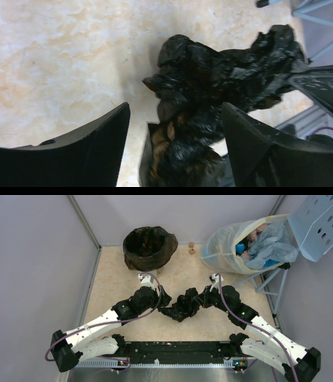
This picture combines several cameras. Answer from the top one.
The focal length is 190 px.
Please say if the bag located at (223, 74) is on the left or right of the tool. Right, as far as I can tell.
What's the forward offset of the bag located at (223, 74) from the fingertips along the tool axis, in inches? Approximately 2.6 inches.
